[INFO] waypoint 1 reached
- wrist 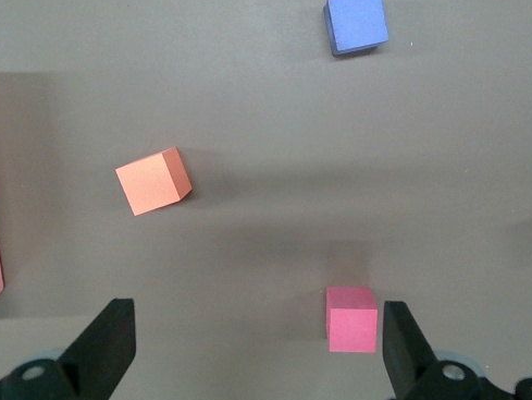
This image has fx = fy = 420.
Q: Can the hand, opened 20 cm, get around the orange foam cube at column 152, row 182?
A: yes
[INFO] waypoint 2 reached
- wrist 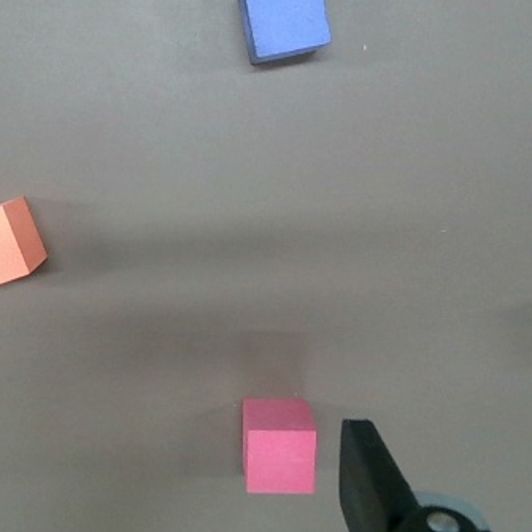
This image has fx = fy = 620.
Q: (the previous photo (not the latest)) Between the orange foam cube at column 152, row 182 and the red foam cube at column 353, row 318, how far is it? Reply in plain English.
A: The 3D distance between the red foam cube at column 353, row 318 and the orange foam cube at column 152, row 182 comes to 29.3 cm.
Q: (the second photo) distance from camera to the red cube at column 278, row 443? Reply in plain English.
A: The red cube at column 278, row 443 has a depth from the camera of 52.0 cm.
